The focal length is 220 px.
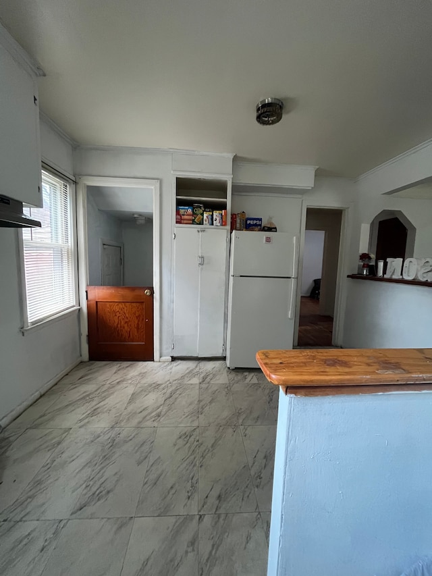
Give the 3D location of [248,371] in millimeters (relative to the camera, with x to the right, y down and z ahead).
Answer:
(377, 983, 2604)

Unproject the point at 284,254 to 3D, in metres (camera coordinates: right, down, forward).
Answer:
(0.76, -0.37, 2.46)

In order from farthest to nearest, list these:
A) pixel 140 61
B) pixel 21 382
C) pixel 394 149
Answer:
pixel 394 149 → pixel 21 382 → pixel 140 61

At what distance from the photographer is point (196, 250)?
2574mm

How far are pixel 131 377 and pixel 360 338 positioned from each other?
2.86 meters

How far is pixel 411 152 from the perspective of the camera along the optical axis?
228 cm

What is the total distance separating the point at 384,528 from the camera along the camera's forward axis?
25.2 inches

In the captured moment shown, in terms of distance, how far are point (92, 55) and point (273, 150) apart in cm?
170

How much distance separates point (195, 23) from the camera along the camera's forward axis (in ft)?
3.66

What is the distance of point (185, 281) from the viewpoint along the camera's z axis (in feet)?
8.58

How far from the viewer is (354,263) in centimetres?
310

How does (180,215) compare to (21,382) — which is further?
(180,215)

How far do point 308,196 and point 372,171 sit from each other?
765mm

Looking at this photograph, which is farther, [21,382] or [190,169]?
[190,169]

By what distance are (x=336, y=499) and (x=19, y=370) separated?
219cm

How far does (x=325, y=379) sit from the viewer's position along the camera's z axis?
0.53 metres

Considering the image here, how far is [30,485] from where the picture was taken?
1220 mm

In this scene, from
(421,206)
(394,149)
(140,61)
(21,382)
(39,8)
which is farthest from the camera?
(421,206)

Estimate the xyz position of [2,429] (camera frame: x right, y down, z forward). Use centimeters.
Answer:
(-150, 100, 156)

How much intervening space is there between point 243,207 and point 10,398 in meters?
3.01

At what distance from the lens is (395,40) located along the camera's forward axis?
3.82ft

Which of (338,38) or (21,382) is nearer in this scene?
(338,38)

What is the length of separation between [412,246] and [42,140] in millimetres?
4463
